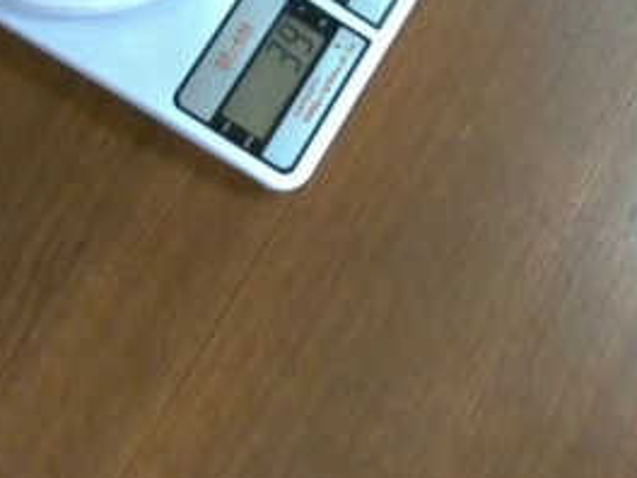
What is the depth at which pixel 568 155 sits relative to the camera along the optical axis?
1.123 feet

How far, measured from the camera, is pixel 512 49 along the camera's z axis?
34.6 centimetres

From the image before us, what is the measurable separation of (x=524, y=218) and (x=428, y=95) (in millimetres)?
67

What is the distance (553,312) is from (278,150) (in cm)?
13.3

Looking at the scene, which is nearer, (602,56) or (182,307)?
(182,307)

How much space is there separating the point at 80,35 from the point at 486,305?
0.198m

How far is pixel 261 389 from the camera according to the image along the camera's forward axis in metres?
0.317

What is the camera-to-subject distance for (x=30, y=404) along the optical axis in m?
0.307

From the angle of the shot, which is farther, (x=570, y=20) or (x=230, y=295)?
(x=570, y=20)

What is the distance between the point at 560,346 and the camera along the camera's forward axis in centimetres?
33.2

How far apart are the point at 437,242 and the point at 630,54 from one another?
0.413ft

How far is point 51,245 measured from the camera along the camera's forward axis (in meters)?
0.315

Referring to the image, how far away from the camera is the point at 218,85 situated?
308mm

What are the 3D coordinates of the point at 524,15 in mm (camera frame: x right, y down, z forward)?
(93, -101, 349)

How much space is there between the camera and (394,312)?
12.84 inches

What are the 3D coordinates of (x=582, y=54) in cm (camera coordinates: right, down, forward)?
(11.8, -8.3, 34.9)

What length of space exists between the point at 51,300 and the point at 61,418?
4.6cm

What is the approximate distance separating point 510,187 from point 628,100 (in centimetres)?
6.9

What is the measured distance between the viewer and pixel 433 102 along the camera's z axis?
339mm

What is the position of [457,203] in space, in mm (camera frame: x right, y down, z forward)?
(59, -15, 335)
